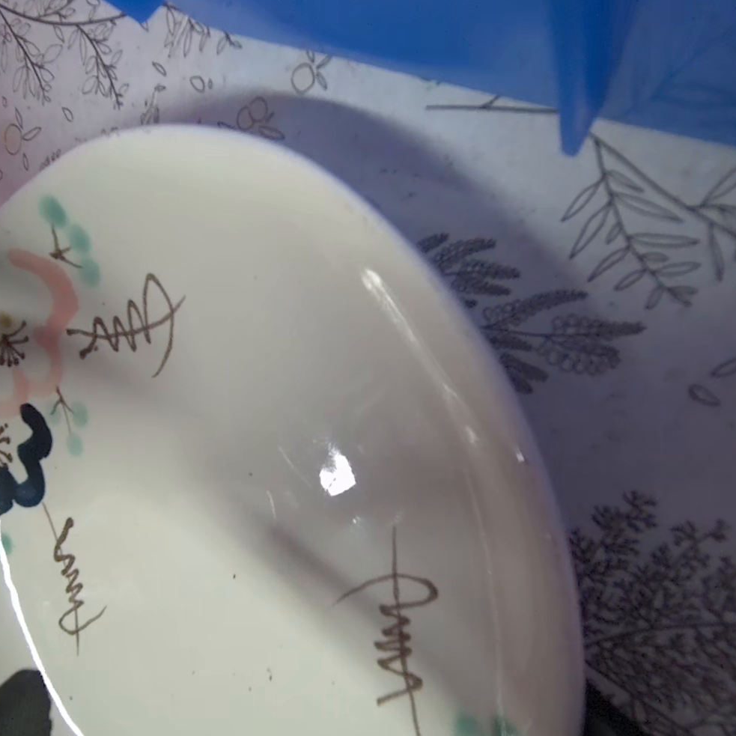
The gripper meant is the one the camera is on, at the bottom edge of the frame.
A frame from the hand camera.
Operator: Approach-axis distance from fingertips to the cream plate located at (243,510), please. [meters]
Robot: about 0.042 m
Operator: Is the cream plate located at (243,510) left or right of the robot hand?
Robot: left
